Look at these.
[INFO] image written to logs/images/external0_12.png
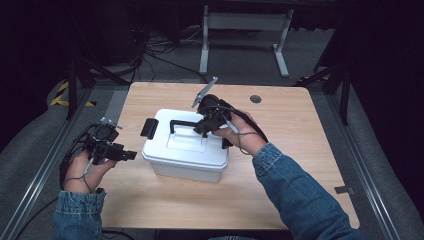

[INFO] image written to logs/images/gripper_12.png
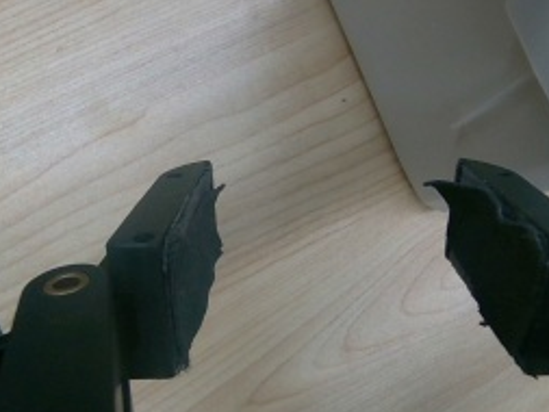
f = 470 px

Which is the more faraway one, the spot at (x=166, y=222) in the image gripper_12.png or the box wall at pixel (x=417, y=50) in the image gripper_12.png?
box wall at pixel (x=417, y=50) in the image gripper_12.png
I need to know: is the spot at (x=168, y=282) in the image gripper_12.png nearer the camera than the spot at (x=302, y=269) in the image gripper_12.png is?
Yes.
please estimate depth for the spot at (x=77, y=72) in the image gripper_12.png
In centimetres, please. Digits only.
20.9
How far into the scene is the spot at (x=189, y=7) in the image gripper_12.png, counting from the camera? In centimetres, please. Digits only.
21.8
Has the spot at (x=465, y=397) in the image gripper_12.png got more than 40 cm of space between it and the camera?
No.
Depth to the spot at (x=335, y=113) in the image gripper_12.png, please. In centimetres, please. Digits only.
21.7
